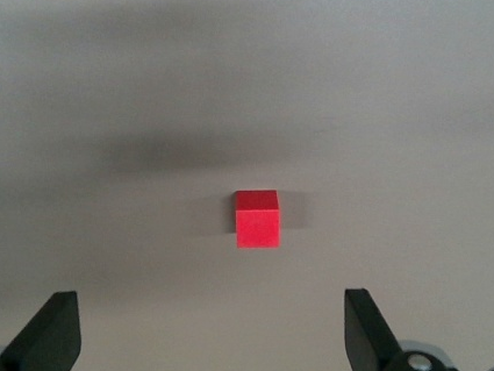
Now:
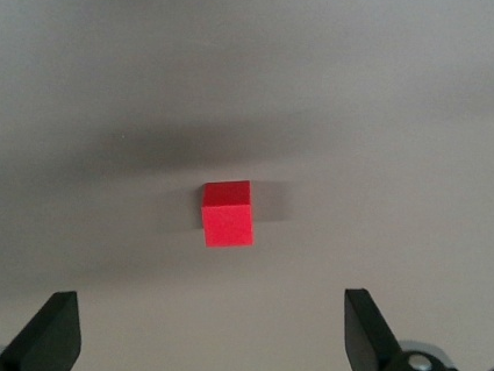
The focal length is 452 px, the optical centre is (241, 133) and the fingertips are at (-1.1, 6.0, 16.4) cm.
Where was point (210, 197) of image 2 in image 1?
[242, 202]
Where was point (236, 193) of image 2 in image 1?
[265, 200]
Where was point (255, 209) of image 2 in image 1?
[282, 215]
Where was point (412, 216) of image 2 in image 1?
[422, 226]
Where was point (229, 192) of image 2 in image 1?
[259, 199]
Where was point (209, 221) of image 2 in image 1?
[241, 224]
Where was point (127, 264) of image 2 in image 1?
[156, 265]
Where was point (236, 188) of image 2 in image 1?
[265, 196]
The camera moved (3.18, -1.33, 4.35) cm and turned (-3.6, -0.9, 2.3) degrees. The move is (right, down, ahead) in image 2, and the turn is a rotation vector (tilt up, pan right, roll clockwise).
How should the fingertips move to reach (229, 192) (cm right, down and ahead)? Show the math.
Match in image 1: (259, 199)
Lens distortion: small
Corrected for the turn = (259, 199) rotated by (3.6, 0.9, -2.3) degrees = (268, 169)
Parallax in x = 268 - 229 = 39 px
Pixels from centre = 268 - 241 = 27 px
Depth = (focal length * move right - pixels from centre * move ahead) / parallax = (452 * 3.18 - 27 * 4.35) / 39 = (1437.36 - 117.45) / 39 = 1319.91 / 39 = 33.8 cm
Right of the camera = (x - centre x) * depth / focal length = (229 - 241) * 33.8 / 452 = -0.9 cm
Down from the camera = (y - centre y) * depth / focal length = (192 - 133) * 33.8 / 452 = 4.4 cm
Offset = (right, down, depth) - fingertips = (-0.9, 4.4, 33.8) - (-1.1, 6.0, 16.4) = (0.2, -1.6, 17.4) cm
Between the fingers? no
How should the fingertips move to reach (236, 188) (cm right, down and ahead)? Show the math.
Match in image 1: (265, 196)
Lens distortion: small
Corrected for the turn = (265, 196) rotated by (3.6, 0.9, -2.3) degrees = (274, 166)
Parallax in x = 274 - 236 = 38 px
Pixels from centre = 274 - 241 = 33 px
Depth = (focal length * move right - pixels from centre * move ahead) / parallax = (452 * 3.18 - 33 * 4.35) / 38 = (1437.36 - 143.55) / 38 = 1293.81 / 38 = 34.0 cm
Right of the camera = (x - centre x) * depth / focal length = (236 - 241) * 34.0 / 452 = -0.4 cm
Down from the camera = (y - centre y) * depth / focal length = (188 - 133) * 34.0 / 452 = 4.1 cm
Offset = (right, down, depth) - fingertips = (-0.4, 4.1, 34.0) - (-1.1, 6.0, 16.4) = (0.7, -1.9, 17.6) cm
Between the fingers? no
